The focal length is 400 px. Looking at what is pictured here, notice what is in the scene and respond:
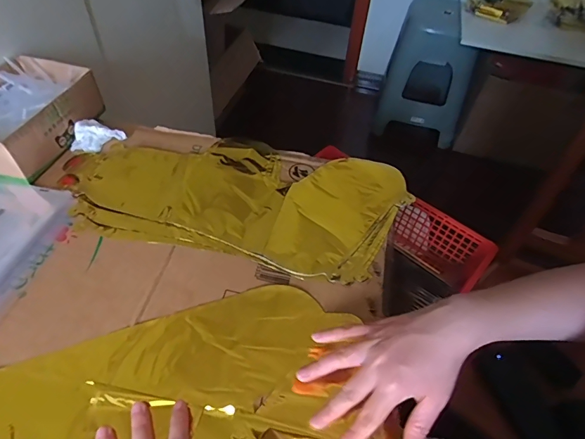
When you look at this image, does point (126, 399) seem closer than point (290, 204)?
Yes

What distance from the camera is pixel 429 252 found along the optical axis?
978 millimetres

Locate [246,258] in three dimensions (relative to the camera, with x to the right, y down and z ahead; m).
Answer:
(-0.053, 0.045, 0.459)

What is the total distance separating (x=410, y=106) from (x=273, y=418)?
177.9 cm

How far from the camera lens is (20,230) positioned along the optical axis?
47.2cm

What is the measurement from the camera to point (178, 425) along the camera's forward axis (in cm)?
33.5

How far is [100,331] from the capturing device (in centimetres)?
39.1

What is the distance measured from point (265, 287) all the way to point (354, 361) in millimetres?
131

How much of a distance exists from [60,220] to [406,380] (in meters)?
0.430

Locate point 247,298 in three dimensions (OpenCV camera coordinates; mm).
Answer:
(-49, 86, 429)

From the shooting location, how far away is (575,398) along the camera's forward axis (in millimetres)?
728

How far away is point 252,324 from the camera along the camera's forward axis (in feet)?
1.350

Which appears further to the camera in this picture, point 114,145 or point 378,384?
point 114,145

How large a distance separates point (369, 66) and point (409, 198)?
189.6 cm

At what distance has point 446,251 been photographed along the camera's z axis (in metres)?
0.940

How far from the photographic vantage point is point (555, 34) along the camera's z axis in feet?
5.686

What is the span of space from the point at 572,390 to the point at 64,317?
84.8 cm

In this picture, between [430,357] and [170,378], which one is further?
[170,378]

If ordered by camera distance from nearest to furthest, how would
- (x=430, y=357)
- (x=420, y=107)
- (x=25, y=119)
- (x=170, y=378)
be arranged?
(x=430, y=357) < (x=170, y=378) < (x=25, y=119) < (x=420, y=107)

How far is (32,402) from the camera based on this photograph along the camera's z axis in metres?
0.350

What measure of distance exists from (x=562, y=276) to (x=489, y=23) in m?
1.735

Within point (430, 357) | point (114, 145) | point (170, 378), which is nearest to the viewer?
point (430, 357)

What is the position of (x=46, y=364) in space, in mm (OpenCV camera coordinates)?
(-230, 135, 369)
